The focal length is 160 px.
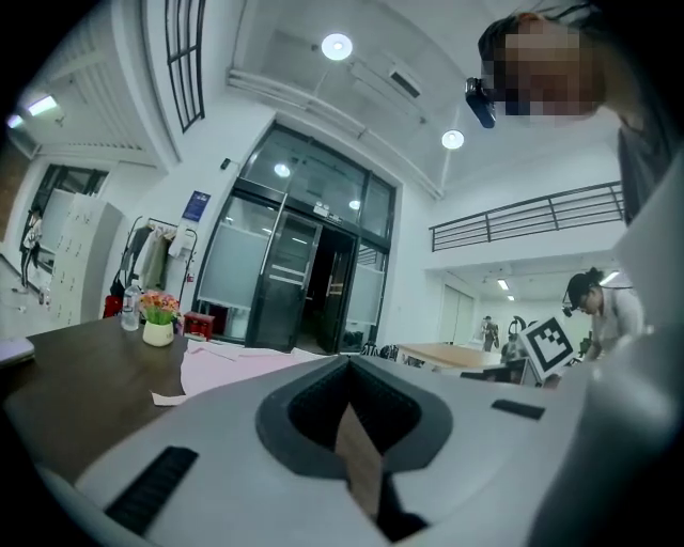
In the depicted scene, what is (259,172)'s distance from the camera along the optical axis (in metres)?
2.52

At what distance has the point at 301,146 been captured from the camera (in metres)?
2.97

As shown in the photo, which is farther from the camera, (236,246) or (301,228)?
(301,228)

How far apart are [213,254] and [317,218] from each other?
75.01 inches

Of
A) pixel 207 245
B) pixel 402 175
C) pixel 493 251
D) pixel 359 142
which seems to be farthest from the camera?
pixel 402 175

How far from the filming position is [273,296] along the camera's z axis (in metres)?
2.52

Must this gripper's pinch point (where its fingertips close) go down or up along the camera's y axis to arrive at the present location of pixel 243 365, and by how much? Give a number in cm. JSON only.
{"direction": "down", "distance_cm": 27.0}

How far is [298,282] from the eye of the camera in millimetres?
2740

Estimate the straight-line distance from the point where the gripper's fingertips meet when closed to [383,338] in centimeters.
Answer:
352.1

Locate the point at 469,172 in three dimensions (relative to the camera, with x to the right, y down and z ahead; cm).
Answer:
(342.5, -283.6, 335.1)

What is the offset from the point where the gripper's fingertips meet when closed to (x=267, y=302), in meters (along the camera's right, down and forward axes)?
(-1.269, 0.399, 2.358)

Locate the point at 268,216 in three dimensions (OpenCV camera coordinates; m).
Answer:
(-1.339, -1.035, 2.591)

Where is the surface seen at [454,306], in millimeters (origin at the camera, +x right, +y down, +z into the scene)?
(3926, 1111, 5115)

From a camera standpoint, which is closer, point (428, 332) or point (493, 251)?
point (493, 251)

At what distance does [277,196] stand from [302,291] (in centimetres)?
174.5

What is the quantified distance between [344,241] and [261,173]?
2.16 meters

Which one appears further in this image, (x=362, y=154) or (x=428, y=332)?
(x=428, y=332)

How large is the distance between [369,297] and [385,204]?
2501mm

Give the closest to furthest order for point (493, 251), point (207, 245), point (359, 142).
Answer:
point (207, 245), point (493, 251), point (359, 142)

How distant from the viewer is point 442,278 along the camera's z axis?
177.97 inches

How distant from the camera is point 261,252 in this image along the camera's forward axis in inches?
97.83

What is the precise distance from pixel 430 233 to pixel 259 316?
468.9 centimetres

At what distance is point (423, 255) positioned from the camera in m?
4.06

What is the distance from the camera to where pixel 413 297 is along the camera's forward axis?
12.304 ft

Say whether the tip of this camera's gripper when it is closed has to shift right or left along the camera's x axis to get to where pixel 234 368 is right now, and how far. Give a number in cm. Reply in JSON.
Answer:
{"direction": "left", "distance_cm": 37.7}

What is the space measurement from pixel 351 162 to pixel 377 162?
2.175 ft

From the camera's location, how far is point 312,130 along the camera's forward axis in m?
2.83
